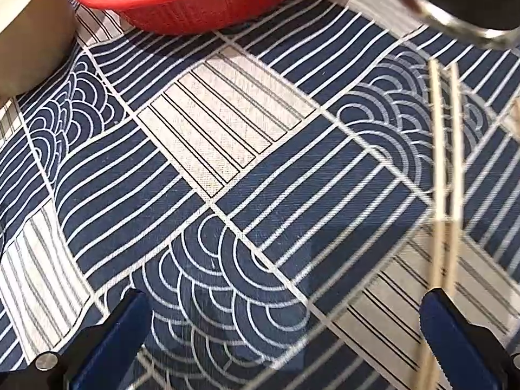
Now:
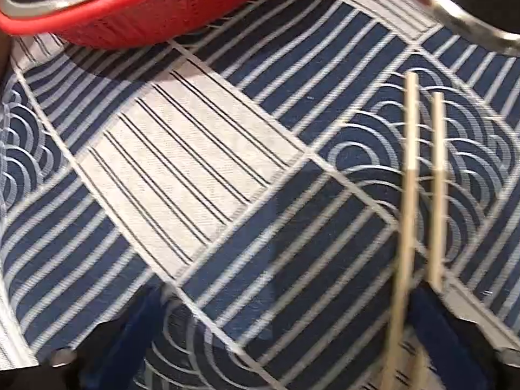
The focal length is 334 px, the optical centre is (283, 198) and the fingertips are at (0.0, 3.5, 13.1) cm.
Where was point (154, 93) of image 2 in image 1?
[203, 67]
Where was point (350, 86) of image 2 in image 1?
[353, 67]
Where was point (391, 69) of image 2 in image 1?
[385, 55]
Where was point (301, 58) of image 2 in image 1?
[317, 47]
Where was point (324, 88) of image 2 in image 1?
[334, 67]
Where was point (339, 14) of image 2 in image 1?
[345, 18]
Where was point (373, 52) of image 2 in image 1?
[371, 44]
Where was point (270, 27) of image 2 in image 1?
[293, 25]
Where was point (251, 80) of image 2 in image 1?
[278, 61]
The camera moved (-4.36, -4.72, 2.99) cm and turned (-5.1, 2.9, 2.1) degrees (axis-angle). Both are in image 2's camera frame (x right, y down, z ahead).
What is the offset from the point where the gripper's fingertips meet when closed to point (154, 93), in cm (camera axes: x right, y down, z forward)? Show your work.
Same point in image 1: (203, 67)
Lens distortion: too large to triangulate
Estimated depth ≈ 13.6 cm
Right of the camera ≈ -5.8 cm
Down from the camera ≈ -4.7 cm
Offset = (right, down, depth) - fingertips = (-5.8, -4.7, 13.6) - (0.0, 3.5, 13.1) = (-5.8, -8.2, 0.5) cm
Would the fingertips close on that exact spot? no
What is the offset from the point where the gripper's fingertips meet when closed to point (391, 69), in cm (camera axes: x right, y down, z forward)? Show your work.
Same point in image 1: (385, 55)
Lens distortion: too large to triangulate
Estimated depth ≈ 13.8 cm
Right of the camera ≈ 4.9 cm
Down from the camera ≈ -5.9 cm
Offset = (right, down, depth) - fingertips = (4.9, -5.9, 13.8) - (0.0, 3.5, 13.1) = (4.9, -9.4, 0.7) cm
Would the fingertips close on that exact spot? no
